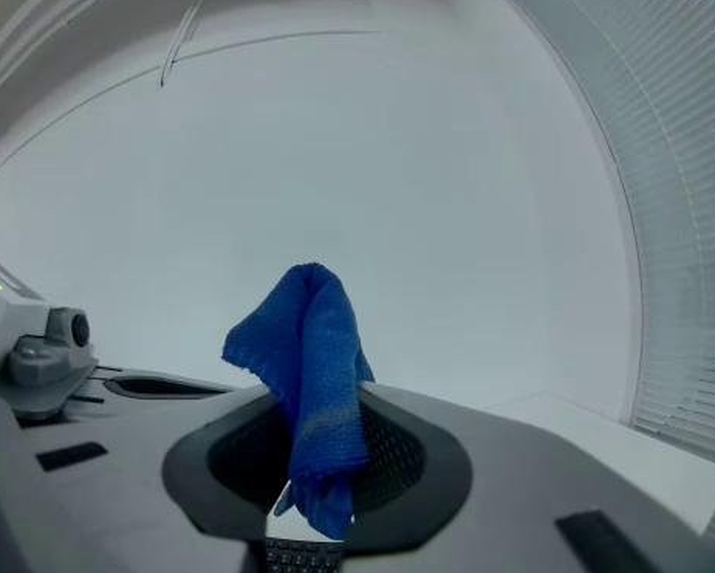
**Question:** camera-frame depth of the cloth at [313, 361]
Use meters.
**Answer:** It's about 0.096 meters away.

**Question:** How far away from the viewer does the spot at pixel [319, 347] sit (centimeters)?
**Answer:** The camera is 9.8 centimeters from the spot at pixel [319, 347].

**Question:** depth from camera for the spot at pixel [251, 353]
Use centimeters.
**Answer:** Looks like 8.6 centimeters.

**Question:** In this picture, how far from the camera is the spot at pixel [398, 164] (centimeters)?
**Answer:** Estimated at 62.0 centimeters.

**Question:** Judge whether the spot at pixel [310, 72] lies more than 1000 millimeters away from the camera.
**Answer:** no

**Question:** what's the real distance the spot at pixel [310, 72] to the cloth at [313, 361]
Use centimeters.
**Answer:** It comes to 91.8 centimeters.

